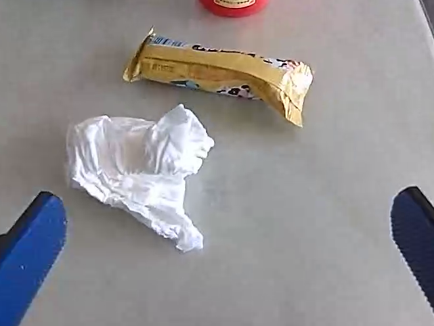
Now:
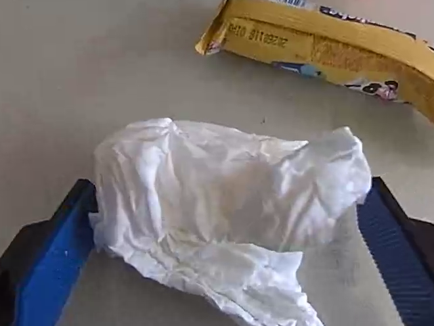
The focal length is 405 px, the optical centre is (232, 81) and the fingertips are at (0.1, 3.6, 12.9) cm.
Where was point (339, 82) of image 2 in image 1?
[212, 90]
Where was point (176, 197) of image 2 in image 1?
[106, 150]
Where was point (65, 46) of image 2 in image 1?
[46, 84]
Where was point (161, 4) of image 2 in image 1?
[104, 52]
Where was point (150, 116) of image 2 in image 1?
[95, 115]
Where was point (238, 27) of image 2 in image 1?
[146, 63]
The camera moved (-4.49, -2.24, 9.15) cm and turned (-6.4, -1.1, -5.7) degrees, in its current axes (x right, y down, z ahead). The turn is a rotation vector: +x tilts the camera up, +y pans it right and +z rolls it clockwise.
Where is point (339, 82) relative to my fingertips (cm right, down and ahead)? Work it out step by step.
In image 1: (212, 90)
Lens distortion: small
With the camera's turn undone = (212, 90) rotated by (6.4, 1.1, 5.7) degrees = (221, 43)
Disparity in x = 221 − 339 = -118 px
Pixels from centre = 221 − 232 = -11 px
Depth = (focal length × move right − pixels from centre × move ahead) ÷ disparity = (405 × (-4.49) − (-11) × 9.15) ÷ (-118) = (-1818.45 − (-100.65)) ÷ (-118) = -1717.8 ÷ (-118) = 14.6 cm
Right of the camera = (x − centre x) × depth ÷ focal length = (339 − 232) × 14.6 ÷ 405 = 3.9 cm
Down from the camera = (y − centre y) × depth ÷ focal length = (82 − 81) × 14.6 ÷ 405 = 0.0 cm
From the fingertips = (right, down, depth) − fingertips = (3.9, 0.0, 14.6) − (0.1, 3.6, 12.9) = (3.8, -3.6, 1.7) cm
Between the fingers? no
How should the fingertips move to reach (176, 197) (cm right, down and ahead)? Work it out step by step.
In image 1: (106, 150)
Lens distortion: small
With the camera's turn undone = (106, 150) rotated by (6.4, 1.1, 5.7) degrees = (112, 92)
Disparity in y = 92 − 197 = -105 px
Pixels from centre = 92 − 81 = 11 px
Depth = (focal length × move down − pixels from centre × move ahead) ÷ disparity = (405 × (-2.24) − 11 × 9.15) ÷ (-105) = (-907.2 − 100.65) ÷ (-105) = -1007.85 ÷ (-105) = 9.6 cm
Right of the camera ≈ -1.4 cm
Down from the camera ≈ 2.9 cm
From the fingertips = (right, down, depth) − fingertips = (-1.4, 2.9, 9.6) − (0.1, 3.6, 12.9) = (-1.5, -0.7, -3.3) cm
Between the fingers? maybe
